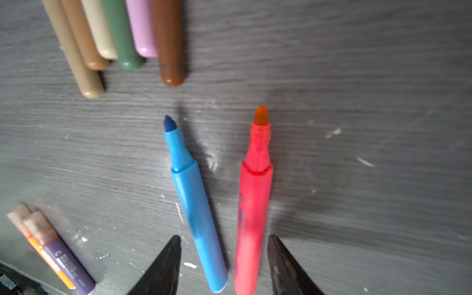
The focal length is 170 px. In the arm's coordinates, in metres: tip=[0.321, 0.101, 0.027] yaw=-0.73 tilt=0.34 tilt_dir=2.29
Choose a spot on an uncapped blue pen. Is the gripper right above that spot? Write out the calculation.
Uncapped blue pen: at (194, 204)
Spot straight below the gripper: (231, 223)
Offset right in the picture ≈ -0.018 m
Offset up in the picture ≈ 0.020 m
Picture right, in the arm's axes = (cos(yaw), sin(yaw)) = (cos(-0.73), sin(-0.73)) = (0.745, -0.667)
Picture up, in the arm's axes = (-sin(yaw), cos(yaw)) = (0.667, 0.745)
Move = offset right × picture right + offset up × picture up = -0.018 × (0.745, -0.667) + 0.020 × (0.667, 0.745) = (0.000, 0.027) m
Goal = tip + move = (0.321, 0.101) + (0.000, 0.027) = (0.321, 0.128) m
Distance to move = √(0.000² + 0.027²) = 0.027 m
Lined up (within 0.02 m)? 0.027 ≥ 0.02, so no
